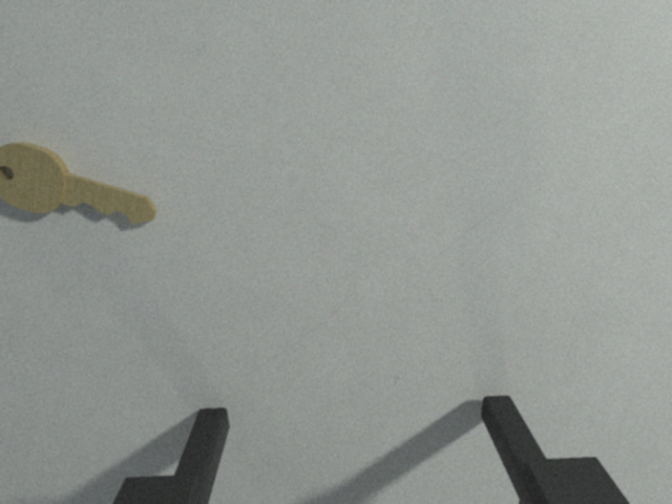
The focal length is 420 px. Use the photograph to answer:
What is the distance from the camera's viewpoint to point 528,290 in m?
0.141

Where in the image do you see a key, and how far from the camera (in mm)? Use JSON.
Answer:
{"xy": [59, 187], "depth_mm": 117}

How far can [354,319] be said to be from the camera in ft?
0.466

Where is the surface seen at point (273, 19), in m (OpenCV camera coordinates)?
(-0.016, -0.059, 0.106)

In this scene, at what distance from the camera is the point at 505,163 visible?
0.124 m

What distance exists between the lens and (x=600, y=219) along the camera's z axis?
0.435 feet

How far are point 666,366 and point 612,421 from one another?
29mm

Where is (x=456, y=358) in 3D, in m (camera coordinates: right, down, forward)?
(0.043, 0.038, 0.150)

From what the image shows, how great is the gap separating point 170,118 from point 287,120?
3.2 centimetres

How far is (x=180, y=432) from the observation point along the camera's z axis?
0.515 feet

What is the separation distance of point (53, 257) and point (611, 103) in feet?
0.558

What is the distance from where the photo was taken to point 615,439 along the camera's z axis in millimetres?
170

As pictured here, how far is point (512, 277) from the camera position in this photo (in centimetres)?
13.9

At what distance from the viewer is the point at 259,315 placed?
139mm

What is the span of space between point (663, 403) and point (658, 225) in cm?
7.8
